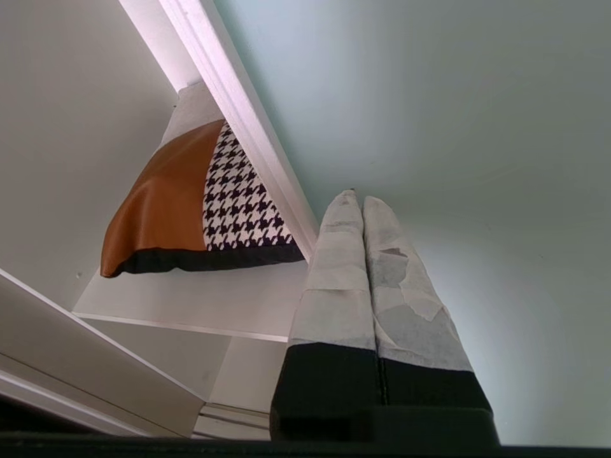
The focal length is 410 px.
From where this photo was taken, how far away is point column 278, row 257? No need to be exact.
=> Close to 521 millimetres.
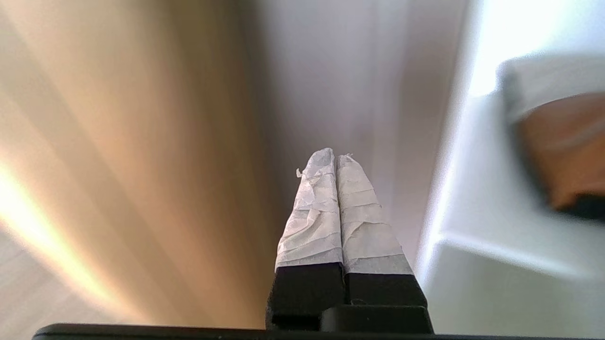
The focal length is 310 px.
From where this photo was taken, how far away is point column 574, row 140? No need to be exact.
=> Close to 431 millimetres.
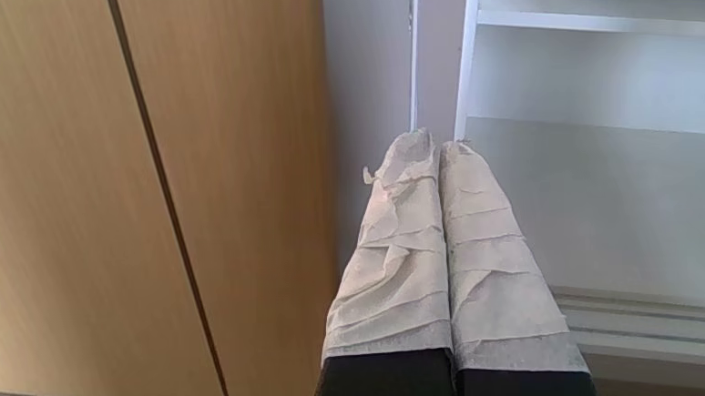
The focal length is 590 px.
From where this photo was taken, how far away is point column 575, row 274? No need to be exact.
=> Close to 998 millimetres.
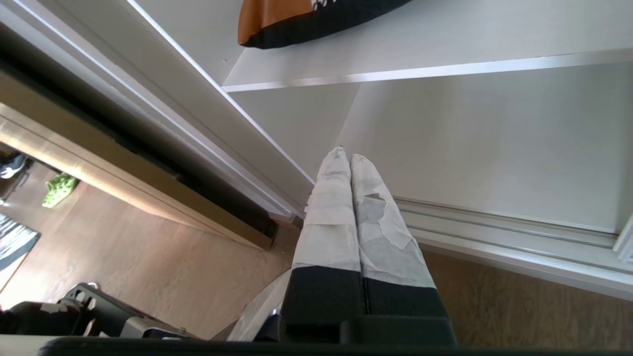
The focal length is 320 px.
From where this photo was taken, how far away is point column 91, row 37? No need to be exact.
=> Close to 545 millimetres.
